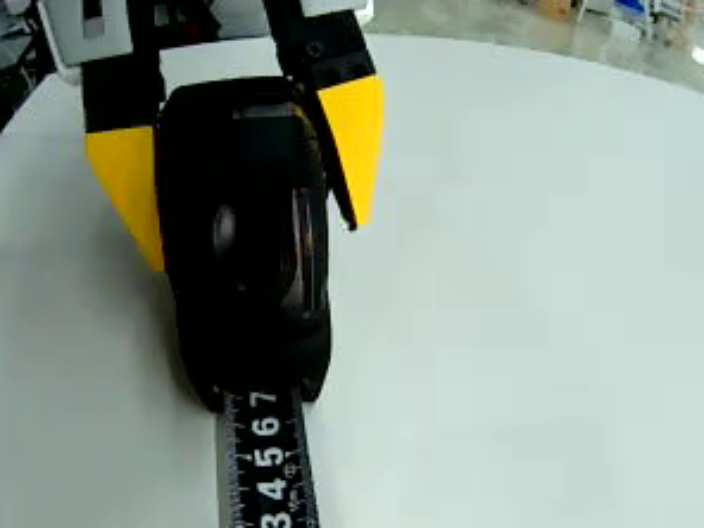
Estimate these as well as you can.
In this image, point x=671, y=46 is behind point x=600, y=312 by roughly 347.8 centimetres.
